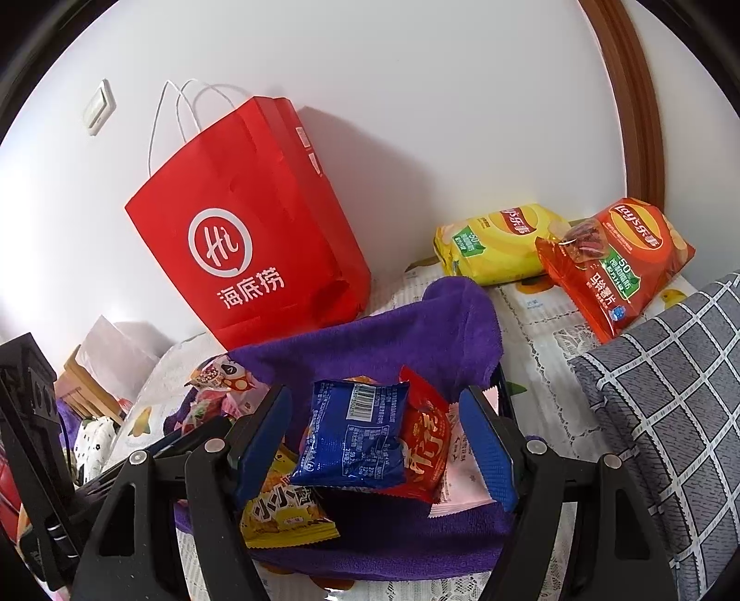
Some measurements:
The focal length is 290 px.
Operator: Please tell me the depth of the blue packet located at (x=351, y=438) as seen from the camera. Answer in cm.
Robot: about 12.0 cm
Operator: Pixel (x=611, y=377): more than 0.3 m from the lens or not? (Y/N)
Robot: N
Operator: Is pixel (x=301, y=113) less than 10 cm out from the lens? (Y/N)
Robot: N
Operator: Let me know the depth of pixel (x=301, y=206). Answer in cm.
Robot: about 25.0 cm
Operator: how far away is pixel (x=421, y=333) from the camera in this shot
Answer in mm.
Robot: about 251 mm
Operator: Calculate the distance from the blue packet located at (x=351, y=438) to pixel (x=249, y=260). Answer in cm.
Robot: about 23.4 cm
